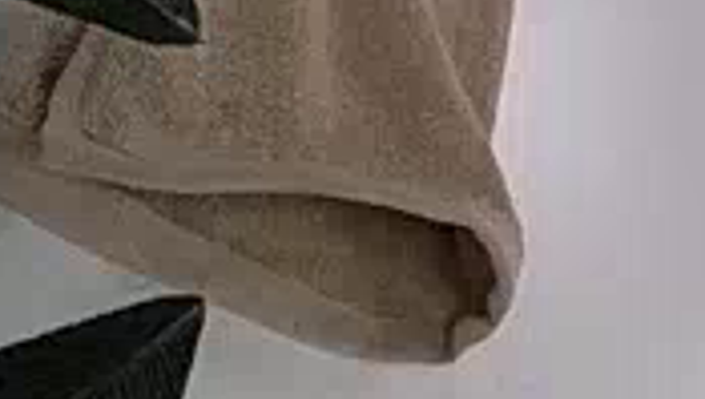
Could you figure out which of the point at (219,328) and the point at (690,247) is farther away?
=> The point at (690,247).
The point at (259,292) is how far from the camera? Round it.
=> ~10 inches.
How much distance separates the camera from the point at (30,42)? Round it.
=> ~9 inches.
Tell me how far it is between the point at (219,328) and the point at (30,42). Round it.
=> ~4 inches.
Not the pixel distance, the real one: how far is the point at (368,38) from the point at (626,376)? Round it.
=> ~7 inches.
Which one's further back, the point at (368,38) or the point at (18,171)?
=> The point at (368,38).
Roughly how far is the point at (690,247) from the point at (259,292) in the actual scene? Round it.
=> ~10 inches.
